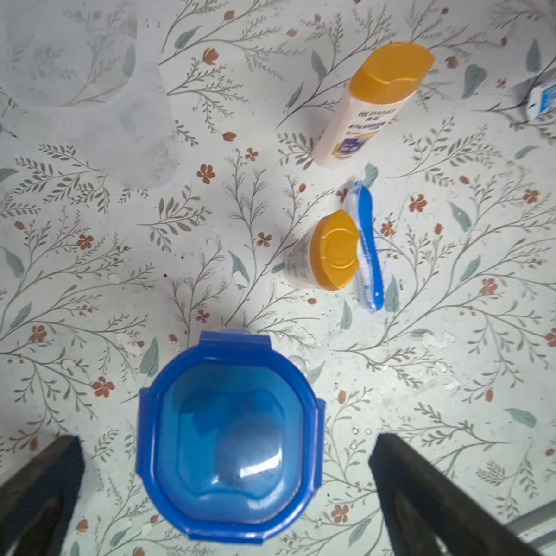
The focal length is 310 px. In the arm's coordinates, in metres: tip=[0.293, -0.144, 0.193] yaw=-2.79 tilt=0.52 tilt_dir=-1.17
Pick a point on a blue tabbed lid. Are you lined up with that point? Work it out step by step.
Blue tabbed lid: pixel (231, 408)
Where the gripper would land: (239, 402)
Gap right in the image ≈ -0.004 m
Gap up in the image ≈ -0.003 m
Image right, in the arm's axes = (cos(yaw), sin(yaw)) = (cos(-2.79), sin(-2.79)) = (-0.939, -0.344)
Image up, in the arm's axes = (-sin(yaw), cos(yaw)) = (0.344, -0.939)
Move = gap right * image right + gap up * image up = -0.004 * (-0.939, -0.344) + (-0.003) * (0.344, -0.939) = (0.003, 0.004) m
Goal = tip + move = (0.293, -0.144) + (0.003, 0.004) = (0.296, -0.140) m
Length of the move = sqrt(0.003^2 + 0.004^2) = 0.005 m
Lined up (within 0.02 m)? 0.005 < 0.02, so yes
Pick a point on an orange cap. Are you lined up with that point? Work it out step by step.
Orange cap: pixel (392, 72)
Where the gripper would land: (239, 402)
Gap right in the image ≈ 0.088 m
Gap up in the image ≈ 0.164 m
Image right, in the arm's axes = (cos(yaw), sin(yaw)) = (cos(-2.79), sin(-2.79)) = (-0.939, -0.344)
Image up, in the arm's axes = (-sin(yaw), cos(yaw)) = (0.344, -0.939)
Move = gap right * image right + gap up * image up = 0.088 * (-0.939, -0.344) + 0.164 * (0.344, -0.939) = (-0.026, -0.184) m
Goal = tip + move = (0.293, -0.144) + (-0.026, -0.184) = (0.267, -0.328) m
Length of the move = sqrt((-0.026)^2 + (-0.184)^2) = 0.186 m
Lined up (within 0.02 m)? 0.186 >= 0.02, so no
